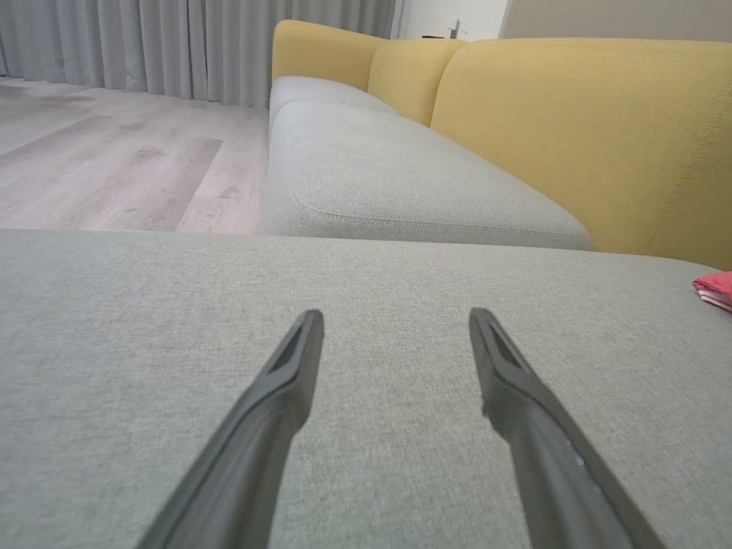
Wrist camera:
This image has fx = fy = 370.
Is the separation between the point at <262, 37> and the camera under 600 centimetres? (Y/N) Y
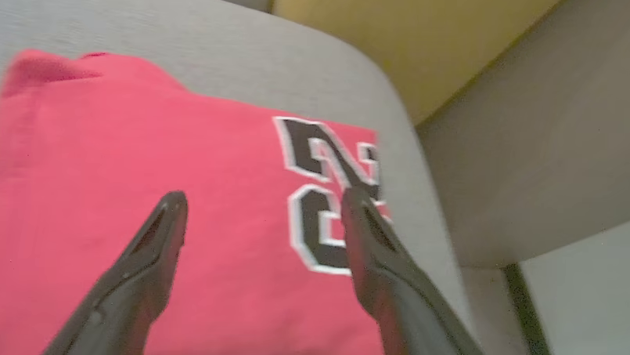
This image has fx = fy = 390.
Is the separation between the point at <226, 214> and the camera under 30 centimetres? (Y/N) Y
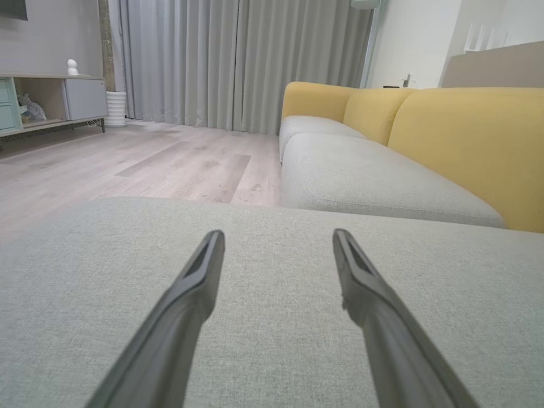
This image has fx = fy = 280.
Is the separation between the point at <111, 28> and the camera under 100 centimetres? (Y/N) N
